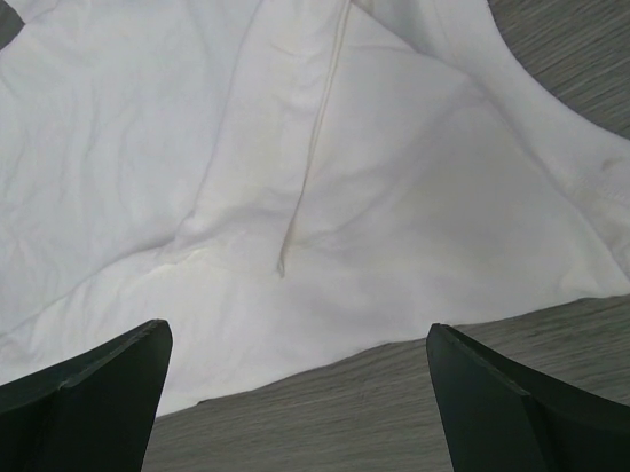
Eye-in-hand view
In the direction the gripper is pointing, how far off is the white cloth at pixel x=304, y=182? Reply in plain English.
Ignoring sideways offset, the white cloth at pixel x=304, y=182 is ahead of the fingertips along the gripper's axis by 12.6 centimetres.
Could you tell me how far to the left or right the white cloth at pixel x=304, y=182 is from the fingers? Reply in plain English.
Relative to the jaws, the side-to-side position of the white cloth at pixel x=304, y=182 is 0.2 centimetres right.
